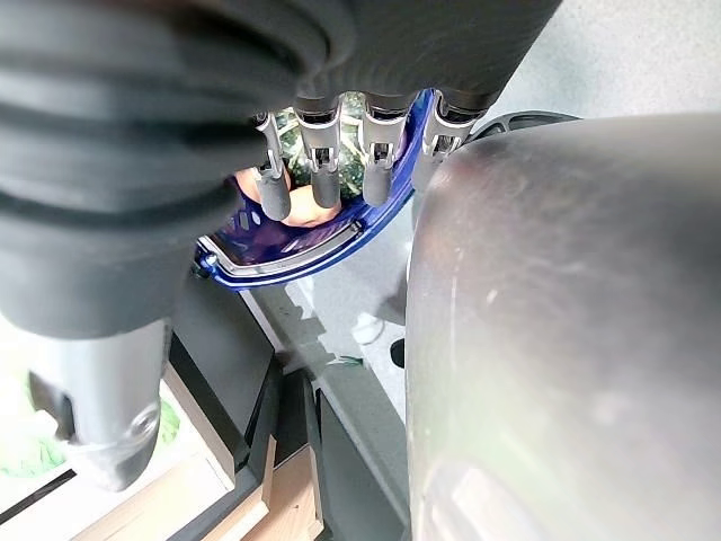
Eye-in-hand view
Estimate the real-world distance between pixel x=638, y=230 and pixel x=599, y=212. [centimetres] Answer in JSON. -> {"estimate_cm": 0.9}
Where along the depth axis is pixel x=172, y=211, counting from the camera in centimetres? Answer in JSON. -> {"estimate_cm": 5.6}
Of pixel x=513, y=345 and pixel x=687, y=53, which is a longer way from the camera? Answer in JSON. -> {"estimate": "pixel x=687, y=53"}
